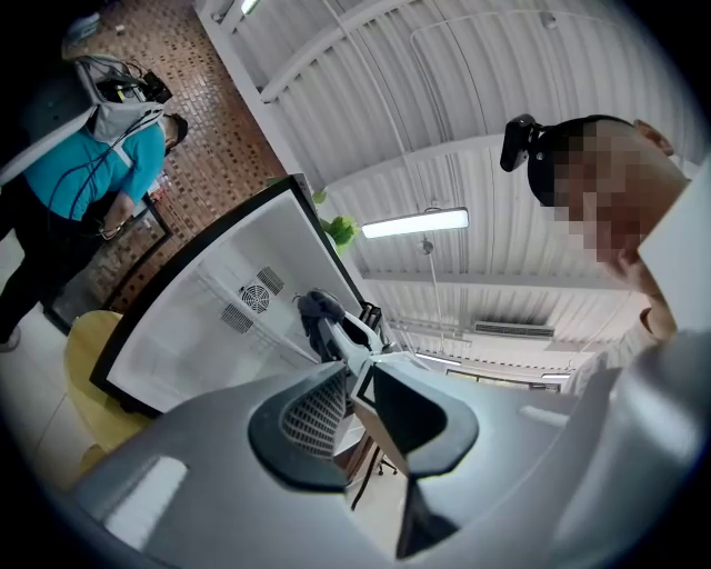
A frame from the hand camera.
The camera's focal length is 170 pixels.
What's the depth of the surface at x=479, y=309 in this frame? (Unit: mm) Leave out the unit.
2555
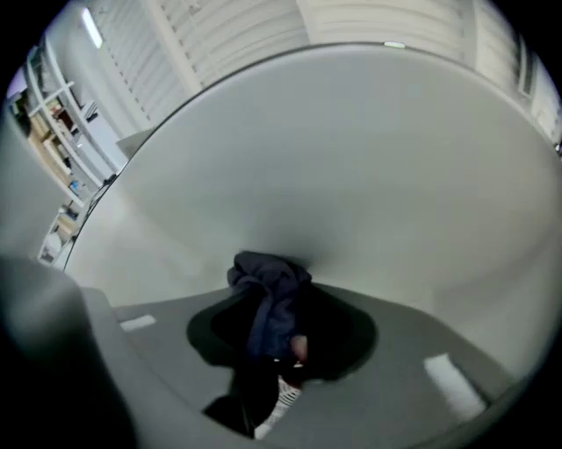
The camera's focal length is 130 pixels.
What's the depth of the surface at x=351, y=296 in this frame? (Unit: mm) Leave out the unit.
66
